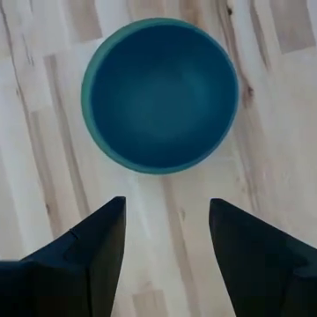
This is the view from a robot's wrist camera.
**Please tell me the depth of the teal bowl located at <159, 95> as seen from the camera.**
Approx. 33.7 centimeters.

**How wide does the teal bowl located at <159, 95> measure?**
Approx. 16.2 centimeters.

